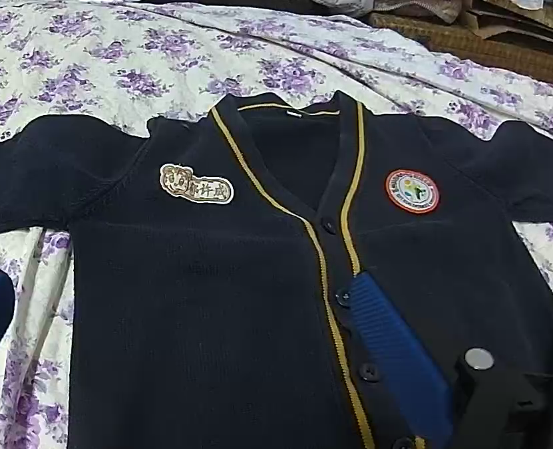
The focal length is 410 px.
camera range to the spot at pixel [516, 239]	30.9 cm
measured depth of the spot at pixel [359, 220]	31.2 cm
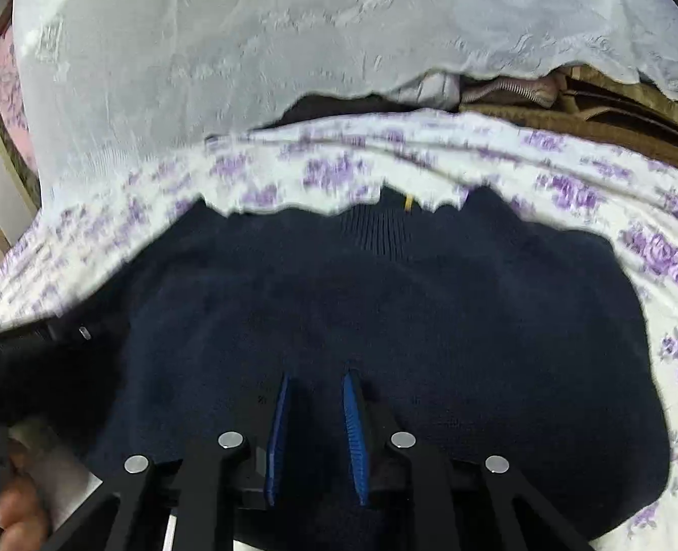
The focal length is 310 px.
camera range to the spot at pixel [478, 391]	10.3 cm
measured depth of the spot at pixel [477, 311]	12.8 cm
